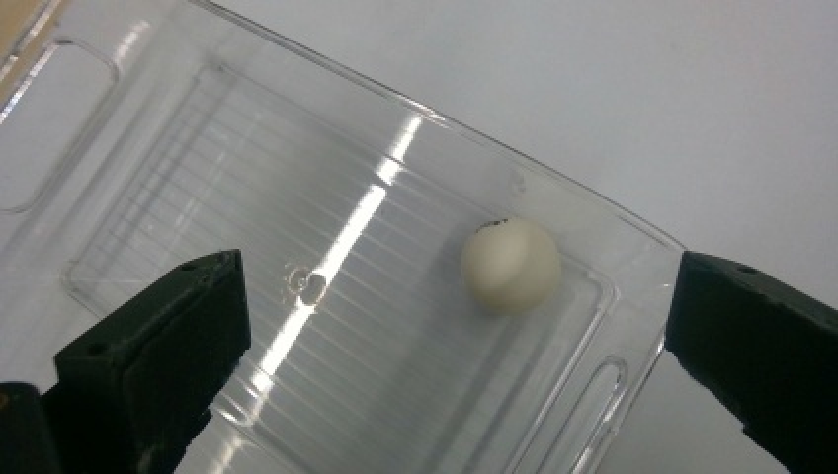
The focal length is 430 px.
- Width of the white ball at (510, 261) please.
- approx. 38 millimeters
